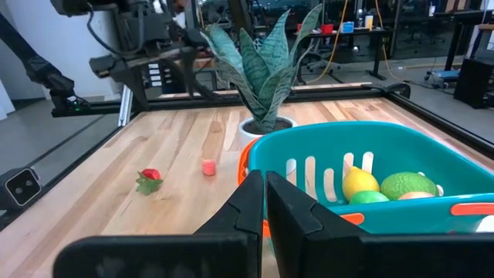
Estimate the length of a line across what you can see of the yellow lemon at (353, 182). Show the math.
Actual span ≈ 3.7 cm
Endpoints: (342, 186), (372, 176)
Span in the image = √((372 - 342)² + (186 - 176)²) = 32 px
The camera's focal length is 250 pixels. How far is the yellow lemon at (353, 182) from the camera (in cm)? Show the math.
Depth = focal length × actual span / span in the image = 250 × 3.7 / 32 = 28.9 cm
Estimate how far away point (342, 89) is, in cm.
71.9
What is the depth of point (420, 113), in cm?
55.7
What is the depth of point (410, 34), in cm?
354.1
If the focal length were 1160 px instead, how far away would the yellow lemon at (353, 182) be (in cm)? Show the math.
Depth = focal length × actual span / span in the image = 1160 × 3.7 / 32 = 134.1 cm
